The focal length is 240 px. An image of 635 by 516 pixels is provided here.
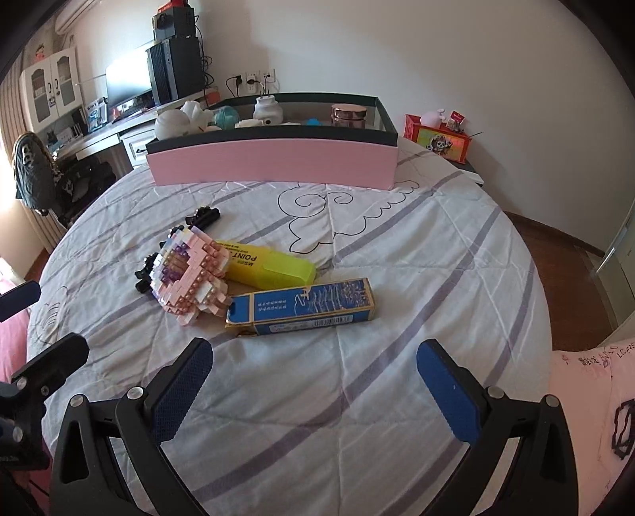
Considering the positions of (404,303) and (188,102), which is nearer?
(404,303)

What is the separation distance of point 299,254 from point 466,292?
0.118 m

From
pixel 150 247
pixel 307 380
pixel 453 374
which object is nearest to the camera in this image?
pixel 453 374

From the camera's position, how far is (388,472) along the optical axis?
78 mm

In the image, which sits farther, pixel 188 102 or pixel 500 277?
pixel 188 102

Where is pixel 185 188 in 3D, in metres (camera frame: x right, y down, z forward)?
(-0.145, -0.094, 0.239)

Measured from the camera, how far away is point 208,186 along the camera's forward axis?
0.237 meters

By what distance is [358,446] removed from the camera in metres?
0.088

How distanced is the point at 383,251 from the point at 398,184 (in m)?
0.107

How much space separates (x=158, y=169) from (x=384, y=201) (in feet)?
0.861

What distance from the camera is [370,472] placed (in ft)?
0.258

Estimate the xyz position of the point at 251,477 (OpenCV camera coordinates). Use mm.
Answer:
(-27, 92, 78)

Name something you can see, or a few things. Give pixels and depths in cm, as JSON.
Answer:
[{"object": "copper-lidded jar", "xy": [349, 115], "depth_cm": 25.3}, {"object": "blue carton", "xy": [304, 308], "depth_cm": 12.5}, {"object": "yellow highlighter", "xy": [266, 264], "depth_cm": 14.5}]

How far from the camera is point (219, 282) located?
0.126m

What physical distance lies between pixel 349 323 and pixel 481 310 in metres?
0.090

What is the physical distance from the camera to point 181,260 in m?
0.131

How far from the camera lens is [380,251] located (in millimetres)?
167

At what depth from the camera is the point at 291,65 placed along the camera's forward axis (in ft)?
3.196
